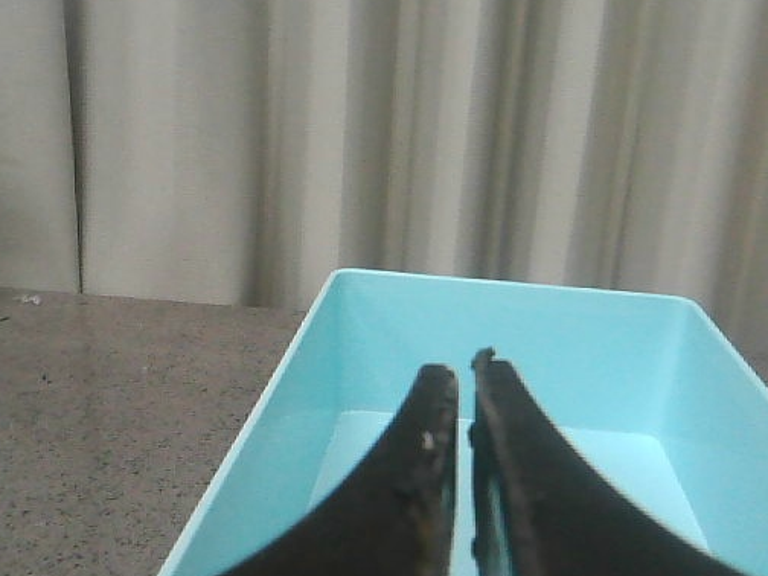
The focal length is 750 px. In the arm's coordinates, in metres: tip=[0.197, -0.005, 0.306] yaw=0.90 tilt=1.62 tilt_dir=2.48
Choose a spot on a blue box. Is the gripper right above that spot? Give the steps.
Blue box: at (357, 361)
Spot straight below the gripper: below the picture
Error right in the picture ≈ -0.041 m
Error up in the picture ≈ 0.354 m
Picture right, in the arm's axes = (cos(yaw), sin(yaw)) = (cos(0.90), sin(0.90)) = (0.622, 0.783)
Picture up, in the arm's axes = (-sin(yaw), cos(yaw)) = (-0.783, 0.622)
Move = error right * picture right + error up * picture up = -0.041 * (0.622, 0.783) + 0.354 * (-0.783, 0.622) = (-0.303, 0.188) m
Goal = tip + move = (0.197, -0.005) + (-0.303, 0.188) = (-0.106, 0.183) m
Distance to move = sqrt((-0.303)^2 + 0.188^2) = 0.357 m
Lined up (within 0.02 m)? 0.357 >= 0.02, so no
